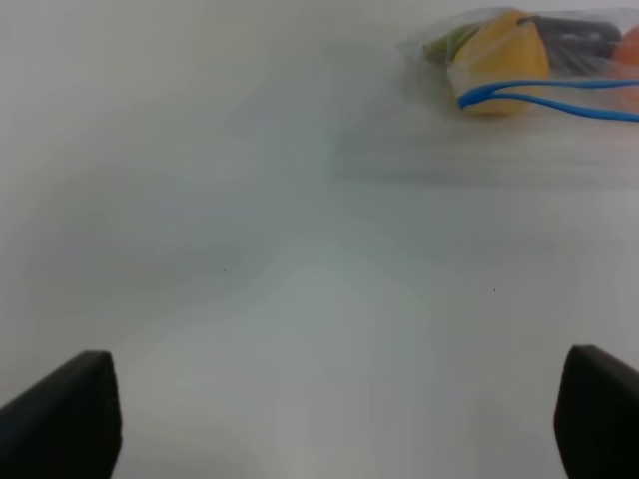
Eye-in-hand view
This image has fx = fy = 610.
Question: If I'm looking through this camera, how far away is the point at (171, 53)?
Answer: Estimated at 49.6 cm.

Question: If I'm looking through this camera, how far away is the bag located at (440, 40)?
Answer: Estimated at 48.7 cm.

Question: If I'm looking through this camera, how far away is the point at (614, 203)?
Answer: Estimated at 39.0 cm.

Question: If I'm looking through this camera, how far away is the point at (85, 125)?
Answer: Estimated at 44.1 cm.

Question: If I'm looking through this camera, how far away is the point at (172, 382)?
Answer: Estimated at 31.3 cm.

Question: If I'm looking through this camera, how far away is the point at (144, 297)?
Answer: Estimated at 34.6 cm.

